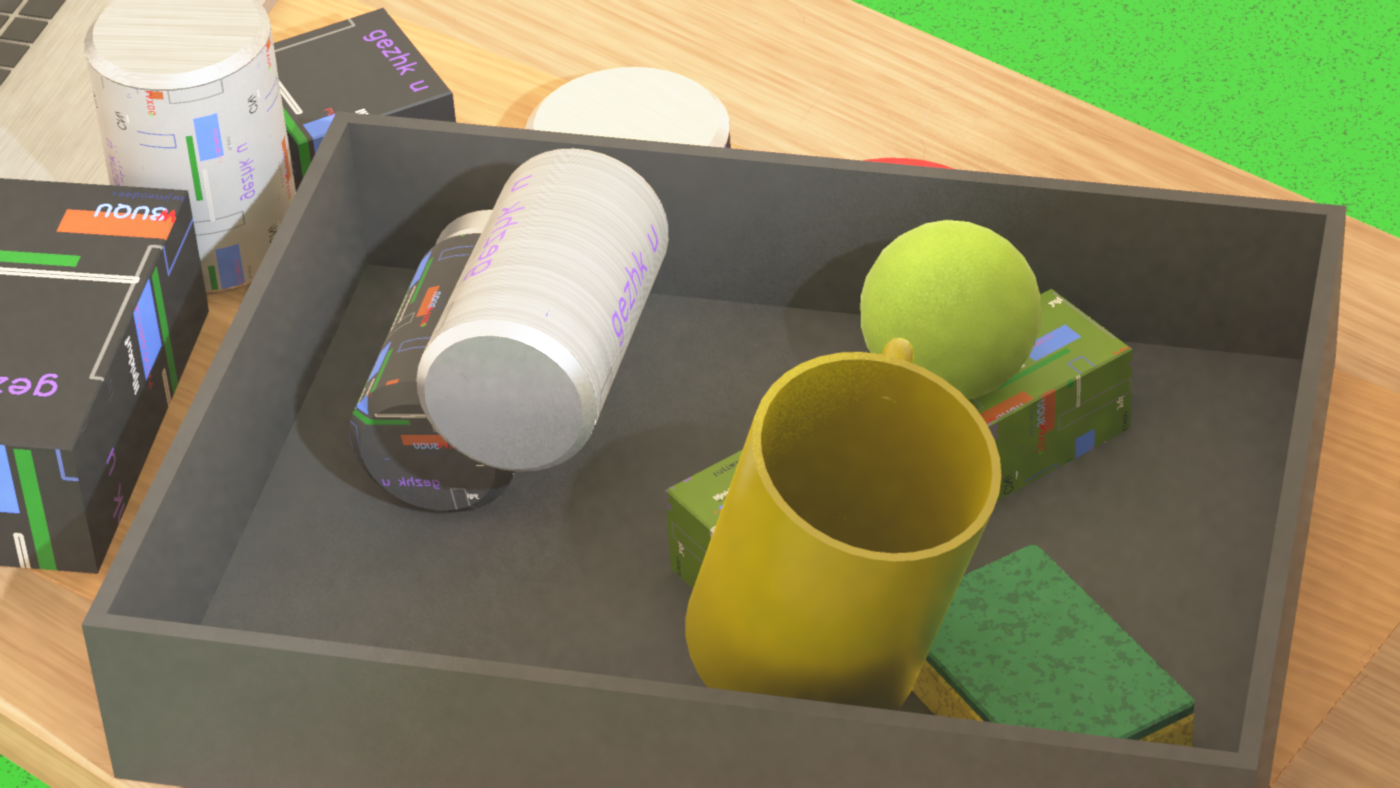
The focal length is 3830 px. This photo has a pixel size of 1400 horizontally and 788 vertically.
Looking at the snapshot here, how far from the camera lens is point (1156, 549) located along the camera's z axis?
1.41m

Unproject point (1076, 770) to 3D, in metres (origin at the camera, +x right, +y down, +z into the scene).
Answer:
(0.122, 0.122, 1.245)

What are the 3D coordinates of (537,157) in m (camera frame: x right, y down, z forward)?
(-0.061, -0.089, 1.434)

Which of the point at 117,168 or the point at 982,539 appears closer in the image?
the point at 982,539

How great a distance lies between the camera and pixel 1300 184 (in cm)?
285.5

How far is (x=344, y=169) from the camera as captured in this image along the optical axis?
5.002 feet

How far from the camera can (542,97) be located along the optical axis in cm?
165.7

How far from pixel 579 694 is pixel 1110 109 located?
5.681 ft

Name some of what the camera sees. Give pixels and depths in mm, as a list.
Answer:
- can (197, 120): 1504 mm

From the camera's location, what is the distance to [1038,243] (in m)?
1.48

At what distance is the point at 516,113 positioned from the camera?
5.409 ft

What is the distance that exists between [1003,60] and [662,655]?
5.475 feet

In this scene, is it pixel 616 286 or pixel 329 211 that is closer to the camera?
pixel 616 286

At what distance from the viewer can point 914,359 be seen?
138.8cm

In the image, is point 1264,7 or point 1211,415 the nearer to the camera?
point 1211,415

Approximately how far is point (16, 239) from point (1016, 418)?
39.8 cm

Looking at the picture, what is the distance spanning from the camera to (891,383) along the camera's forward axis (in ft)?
4.19

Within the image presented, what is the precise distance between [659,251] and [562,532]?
0.11m
